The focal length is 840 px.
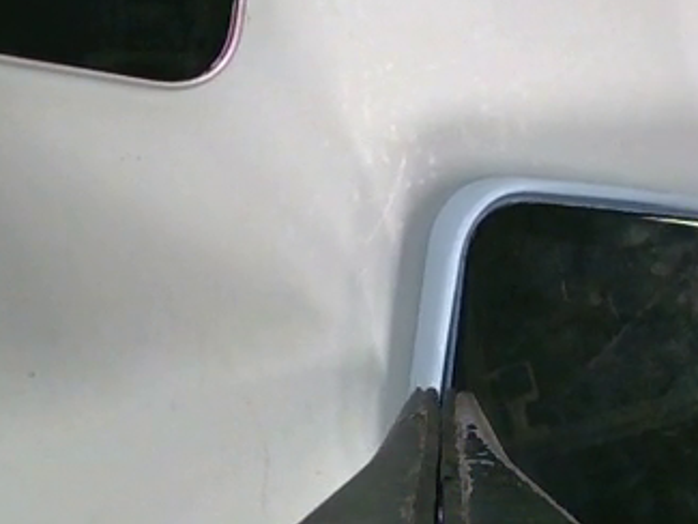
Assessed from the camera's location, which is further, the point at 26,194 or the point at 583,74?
the point at 583,74

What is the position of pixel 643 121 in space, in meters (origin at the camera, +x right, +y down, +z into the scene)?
(0.063, -0.030, 0.175)

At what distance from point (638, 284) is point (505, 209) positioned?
3.1 centimetres

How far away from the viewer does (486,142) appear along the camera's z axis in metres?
0.166

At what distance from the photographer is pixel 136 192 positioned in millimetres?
152

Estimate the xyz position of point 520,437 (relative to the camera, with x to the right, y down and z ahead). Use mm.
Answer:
(33, 34, 158)

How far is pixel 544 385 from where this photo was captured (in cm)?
15.7

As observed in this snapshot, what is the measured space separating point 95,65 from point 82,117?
0.010 metres

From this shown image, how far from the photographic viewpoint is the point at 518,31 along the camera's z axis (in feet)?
0.541

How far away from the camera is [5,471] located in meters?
0.152

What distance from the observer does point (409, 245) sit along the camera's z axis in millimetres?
165

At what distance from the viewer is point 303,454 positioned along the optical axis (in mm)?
165

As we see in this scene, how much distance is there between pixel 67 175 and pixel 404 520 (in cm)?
9.0

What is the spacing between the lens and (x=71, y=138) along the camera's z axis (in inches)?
5.82

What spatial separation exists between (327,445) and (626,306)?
0.212ft

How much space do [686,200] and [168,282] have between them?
11.0 cm

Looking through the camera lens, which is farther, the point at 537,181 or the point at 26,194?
the point at 537,181

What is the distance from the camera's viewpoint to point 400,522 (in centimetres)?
8.8

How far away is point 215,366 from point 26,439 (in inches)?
1.35

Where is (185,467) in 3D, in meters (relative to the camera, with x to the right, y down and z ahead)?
(-0.030, 0.039, 0.160)
